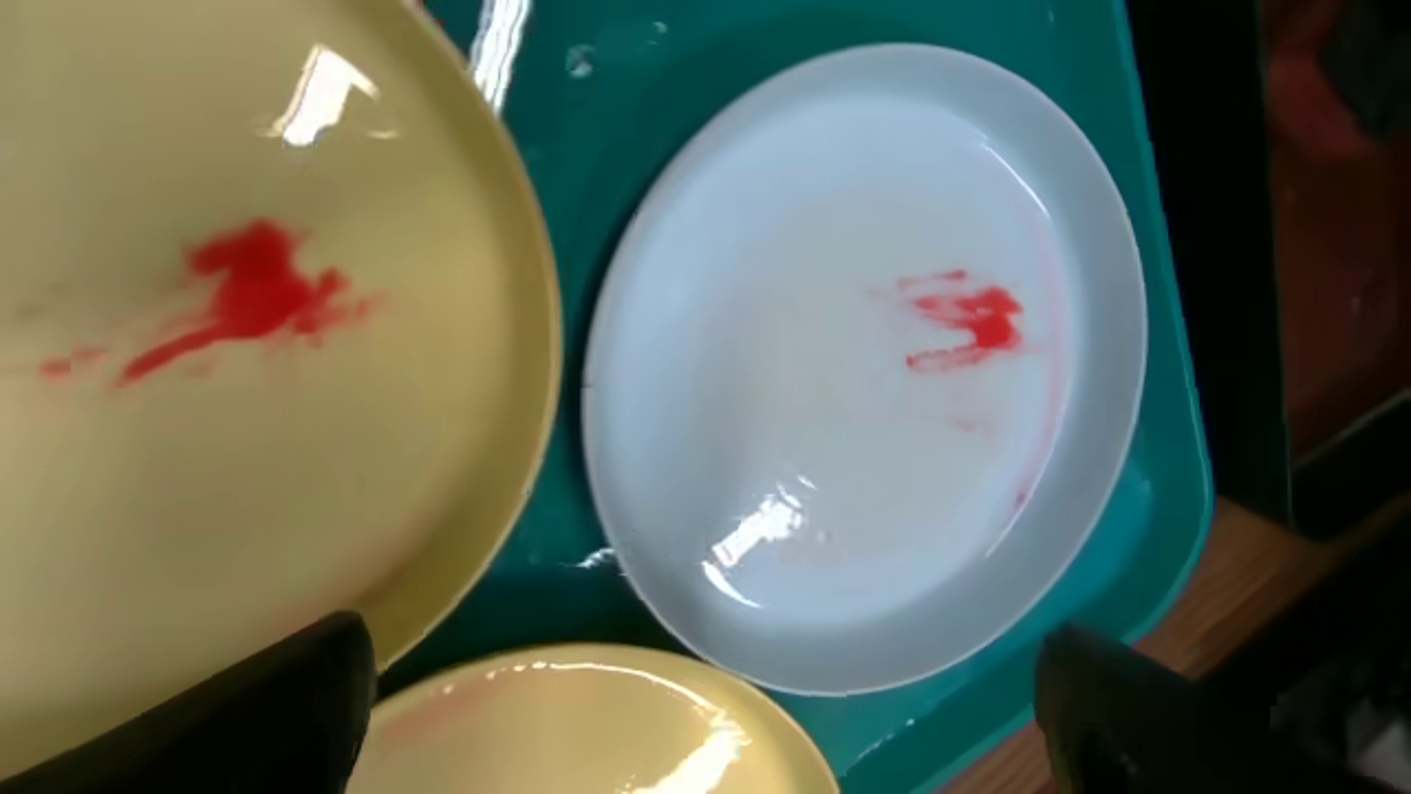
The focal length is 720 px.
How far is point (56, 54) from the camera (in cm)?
13.2
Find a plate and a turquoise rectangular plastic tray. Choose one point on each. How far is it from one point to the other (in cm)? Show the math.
Plate: at (869, 340), depth ≈ 22.0 cm
Turquoise rectangular plastic tray: at (614, 73), depth ≈ 17.9 cm
Gap in the image plane ≈ 9.7 cm
Depth gap = 22.0 - 17.9 = 4.1 cm
Distance = sqrt(gap in the image plane^2 + depth gap^2) = sqrt(9.7^2 + 4.1^2) = 10.5 cm
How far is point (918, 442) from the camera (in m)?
0.234
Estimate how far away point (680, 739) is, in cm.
22.1
